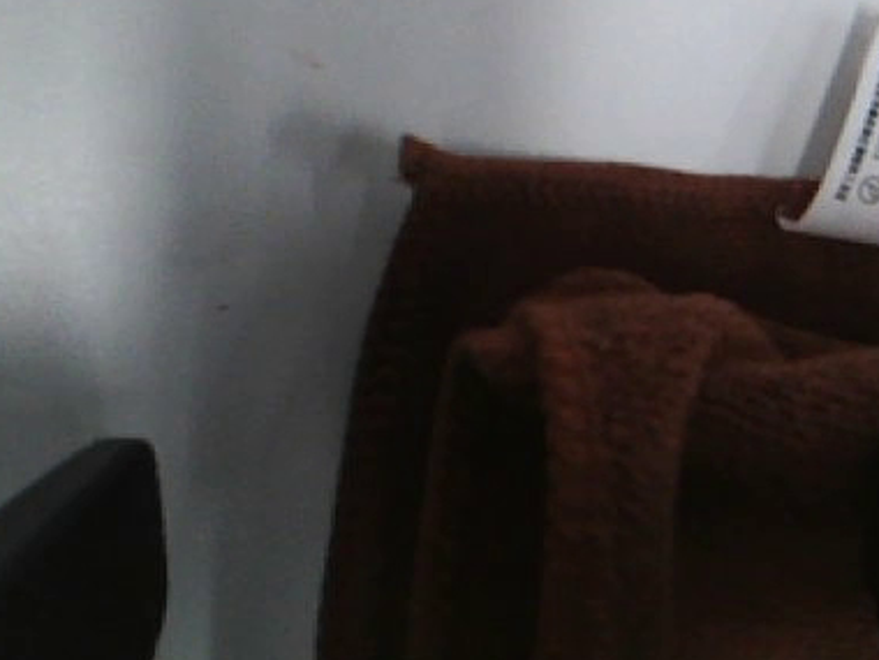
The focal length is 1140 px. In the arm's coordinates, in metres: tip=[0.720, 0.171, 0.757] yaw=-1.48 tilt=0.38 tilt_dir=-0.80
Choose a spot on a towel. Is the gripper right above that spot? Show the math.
Towel: at (600, 614)
Where the gripper would land: (520, 516)
Gap right in the image ≈ 0.001 m
Gap up in the image ≈ -0.001 m
Image right, in the arm's axes = (cos(yaw), sin(yaw)) = (cos(-1.48), sin(-1.48)) = (0.091, -0.996)
Image up, in the arm's axes = (-sin(yaw), cos(yaw)) = (0.996, 0.091)
Move = gap right × image right + gap up × image up = 0.001 × (0.091, -0.996) + (-0.001) × (0.996, 0.091) = (-0.001, -0.001) m
New position = tip + move = (0.720, 0.171) + (-0.001, -0.001) = (0.719, 0.170) m
Length of the move = √((-0.001)² + (-0.001)²) = 0.001 m
Lined up (within 0.02 m)? 0.001 < 0.02, so yes
